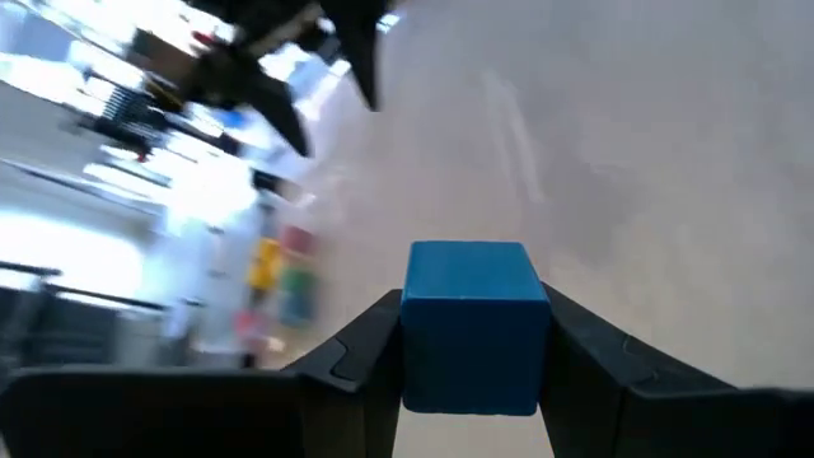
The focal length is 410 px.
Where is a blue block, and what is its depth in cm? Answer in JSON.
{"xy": [476, 309], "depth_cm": 8.1}
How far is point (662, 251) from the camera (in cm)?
26.3
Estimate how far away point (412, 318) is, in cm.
8.3
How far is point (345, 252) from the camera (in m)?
0.52
